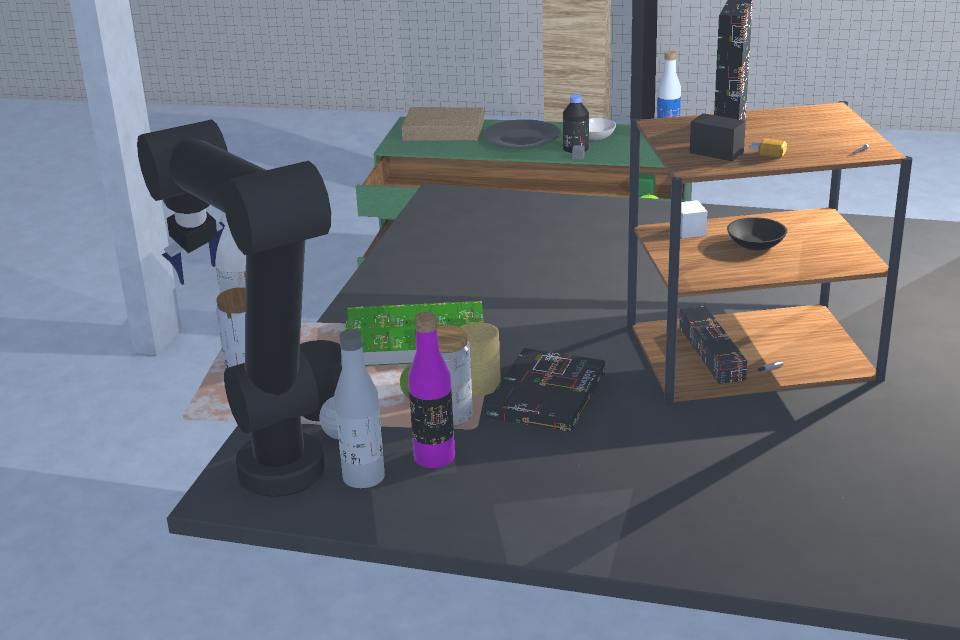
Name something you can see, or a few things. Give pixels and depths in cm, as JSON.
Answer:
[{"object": "bowl", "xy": [756, 233], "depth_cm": 213.2}]

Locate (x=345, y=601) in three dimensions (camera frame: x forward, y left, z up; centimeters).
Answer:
(266.1, 26.5, -55.5)

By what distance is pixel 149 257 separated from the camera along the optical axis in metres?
3.46

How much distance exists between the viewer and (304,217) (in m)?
1.60

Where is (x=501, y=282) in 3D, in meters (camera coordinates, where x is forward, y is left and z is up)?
(2.444, -0.039, 0.068)

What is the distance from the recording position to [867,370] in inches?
83.22

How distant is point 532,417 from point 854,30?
10.238 ft

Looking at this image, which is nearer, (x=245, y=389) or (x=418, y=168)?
(x=245, y=389)

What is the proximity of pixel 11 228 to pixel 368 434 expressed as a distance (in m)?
2.83

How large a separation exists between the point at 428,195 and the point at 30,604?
1.15 metres

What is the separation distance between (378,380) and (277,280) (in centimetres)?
51.2

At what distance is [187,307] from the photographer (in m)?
3.79

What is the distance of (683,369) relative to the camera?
213.7 centimetres

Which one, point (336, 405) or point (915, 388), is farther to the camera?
point (915, 388)

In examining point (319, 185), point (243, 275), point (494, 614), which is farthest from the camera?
point (494, 614)

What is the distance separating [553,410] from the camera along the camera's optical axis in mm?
2016

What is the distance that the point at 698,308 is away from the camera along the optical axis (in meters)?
2.24

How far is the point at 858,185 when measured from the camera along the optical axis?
4367mm
